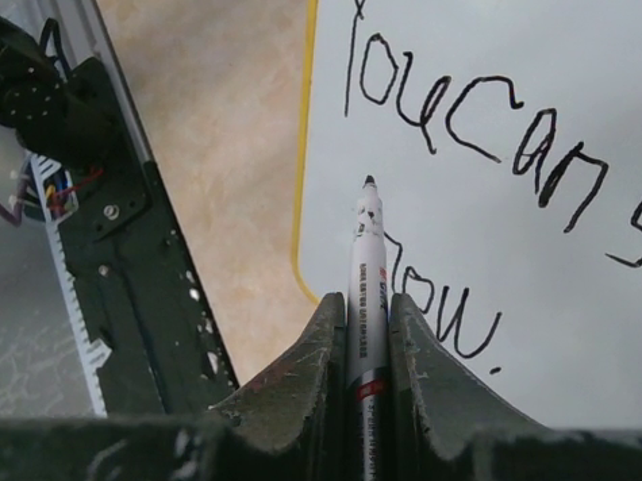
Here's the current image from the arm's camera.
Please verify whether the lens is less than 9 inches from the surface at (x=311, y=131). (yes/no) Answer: No
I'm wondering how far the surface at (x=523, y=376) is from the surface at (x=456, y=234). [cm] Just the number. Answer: 8.2
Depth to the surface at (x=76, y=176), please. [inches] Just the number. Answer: 23.5
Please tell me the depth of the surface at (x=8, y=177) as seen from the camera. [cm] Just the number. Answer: 64.6
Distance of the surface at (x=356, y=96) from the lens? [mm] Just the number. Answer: 302
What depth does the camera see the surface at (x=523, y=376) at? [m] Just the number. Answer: 0.294
